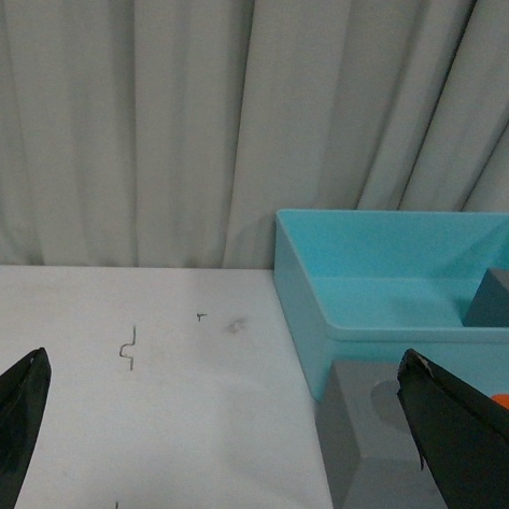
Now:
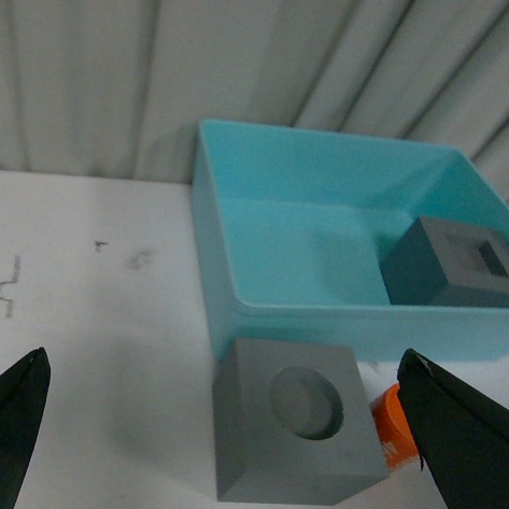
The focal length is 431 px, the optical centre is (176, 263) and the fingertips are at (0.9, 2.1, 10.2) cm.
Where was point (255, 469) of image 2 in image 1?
[367, 467]
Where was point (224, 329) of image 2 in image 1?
[320, 362]
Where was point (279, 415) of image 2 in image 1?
[382, 417]
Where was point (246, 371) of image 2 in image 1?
[347, 384]
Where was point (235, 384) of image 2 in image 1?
[338, 397]
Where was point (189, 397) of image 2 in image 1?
[295, 433]
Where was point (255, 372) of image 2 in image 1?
[355, 385]
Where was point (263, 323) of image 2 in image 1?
[356, 349]
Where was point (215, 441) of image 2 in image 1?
[325, 468]
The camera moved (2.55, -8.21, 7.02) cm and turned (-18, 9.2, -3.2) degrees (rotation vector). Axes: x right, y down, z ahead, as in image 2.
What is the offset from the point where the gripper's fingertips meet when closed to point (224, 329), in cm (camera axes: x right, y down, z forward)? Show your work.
In image 1: (320, 362)
Lens distortion: small
Without the rotation = (320, 362) rotated by (18, -9.2, 3.2) degrees = (242, 229)
Parallax in y = 229 - 329 = -100 px
Pixels from centre = 229 - 263 = -34 px
Depth = (focal length * move down - pixels from centre * move ahead) / parallax = (431 * (-8.21) - (-34) * 7.02) / (-100) = (-3538.51 - (-238.68)) / (-100) = -3299.83 / (-100) = 33.0 cm
Right of the camera = (x - centre x) * depth / focal length = (224 - 176) * 33.0 / 431 = 3.7 cm
Down from the camera = (y - centre y) * depth / focal length = (329 - 263) * 33.0 / 431 = 5.1 cm
Offset = (right, down, depth) - fingertips = (3.7, 5.1, 33.0) - (0.9, 2.1, 10.2) = (2.8, 3.0, 22.8) cm
Between the fingers? no
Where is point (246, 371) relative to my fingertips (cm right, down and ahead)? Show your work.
In image 1: (347, 384)
Lens distortion: small
Without the rotation = (347, 384) rotated by (18, -9.2, 3.2) degrees = (263, 250)
Parallax in y = 250 - 371 = -121 px
Pixels from centre = 250 - 263 = -13 px
Depth = (focal length * move down - pixels from centre * move ahead) / parallax = (431 * (-8.21) - (-13) * 7.02) / (-121) = (-3538.51 - (-91.26)) / (-121) = -3447.25 / (-121) = 28.5 cm
Right of the camera = (x - centre x) * depth / focal length = (246 - 176) * 28.5 / 431 = 4.6 cm
Down from the camera = (y - centre y) * depth / focal length = (371 - 263) * 28.5 / 431 = 7.1 cm
Offset = (right, down, depth) - fingertips = (4.6, 7.1, 28.5) - (0.9, 2.1, 10.2) = (3.7, 5.0, 18.3) cm
Between the fingers? no
